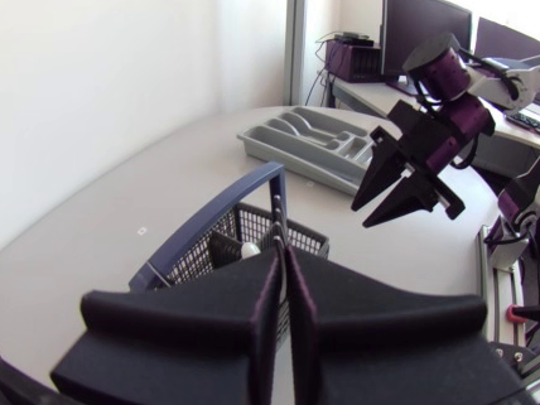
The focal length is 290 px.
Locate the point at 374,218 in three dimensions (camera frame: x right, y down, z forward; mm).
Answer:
(117, 20, 308)

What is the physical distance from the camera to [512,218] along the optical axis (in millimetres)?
343

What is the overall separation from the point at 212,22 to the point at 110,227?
751 mm

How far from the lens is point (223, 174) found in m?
0.68

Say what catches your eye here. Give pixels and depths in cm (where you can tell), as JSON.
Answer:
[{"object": "basket", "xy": [222, 232]}, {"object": "grey organizer", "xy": [309, 140], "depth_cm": 75.6}]

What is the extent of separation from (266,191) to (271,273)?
553 mm

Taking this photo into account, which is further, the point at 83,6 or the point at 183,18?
the point at 183,18

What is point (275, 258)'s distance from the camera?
0.291ft

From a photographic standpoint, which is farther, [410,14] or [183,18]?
[410,14]

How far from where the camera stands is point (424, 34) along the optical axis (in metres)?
1.07

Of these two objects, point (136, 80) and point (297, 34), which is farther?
point (297, 34)

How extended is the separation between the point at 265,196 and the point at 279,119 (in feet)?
0.95

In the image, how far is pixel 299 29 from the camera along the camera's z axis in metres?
0.88

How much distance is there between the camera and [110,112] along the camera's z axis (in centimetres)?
64.8

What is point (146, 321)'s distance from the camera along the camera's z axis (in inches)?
1.57

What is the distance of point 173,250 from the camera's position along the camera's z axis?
0.21m

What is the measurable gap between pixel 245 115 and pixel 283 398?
2.879 ft

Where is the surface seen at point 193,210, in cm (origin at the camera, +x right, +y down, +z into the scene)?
(-15.7, 1.7, 57.5)
